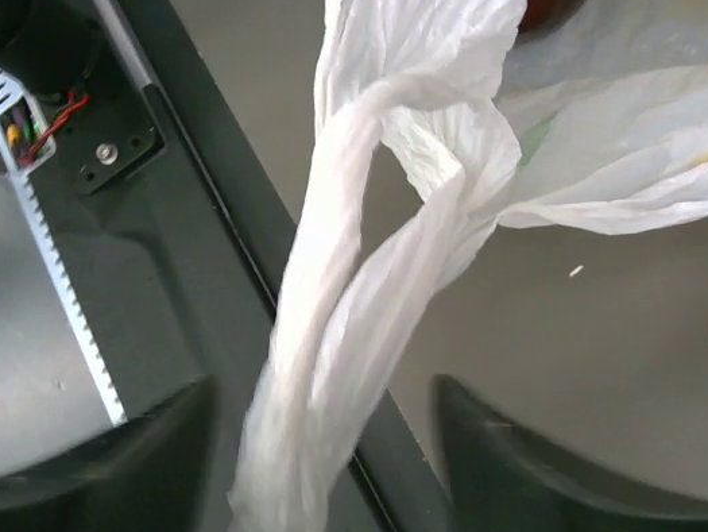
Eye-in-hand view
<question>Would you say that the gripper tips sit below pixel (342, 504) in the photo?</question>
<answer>No.</answer>
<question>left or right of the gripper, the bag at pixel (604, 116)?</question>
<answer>Right.</answer>
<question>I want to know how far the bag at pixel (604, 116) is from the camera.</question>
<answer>26.8 cm.</answer>
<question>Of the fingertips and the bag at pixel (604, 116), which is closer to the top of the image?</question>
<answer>The bag at pixel (604, 116).</answer>
